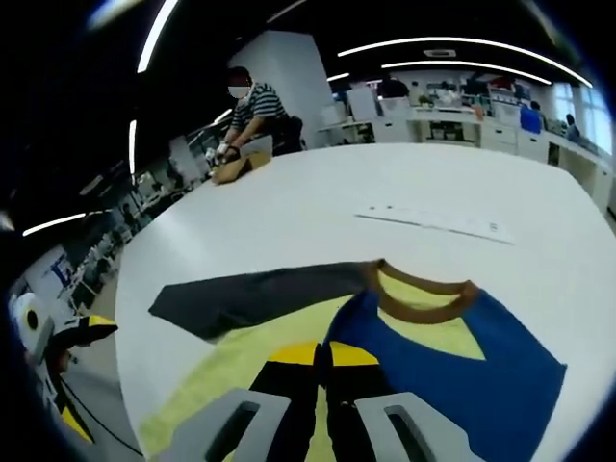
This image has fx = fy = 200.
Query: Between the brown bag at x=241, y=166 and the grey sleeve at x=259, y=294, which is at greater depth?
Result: The brown bag is the farther one.
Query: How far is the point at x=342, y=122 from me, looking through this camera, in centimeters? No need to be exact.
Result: Its depth is about 206 cm.
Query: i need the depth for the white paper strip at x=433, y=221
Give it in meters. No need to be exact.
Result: Estimated at 0.30 m.
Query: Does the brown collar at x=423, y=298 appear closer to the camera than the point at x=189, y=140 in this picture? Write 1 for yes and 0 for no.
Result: 1
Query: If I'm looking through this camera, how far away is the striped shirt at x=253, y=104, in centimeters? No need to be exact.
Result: The camera is 115 cm from the striped shirt at x=253, y=104.
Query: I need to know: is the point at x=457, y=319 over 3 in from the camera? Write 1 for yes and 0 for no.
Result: 1
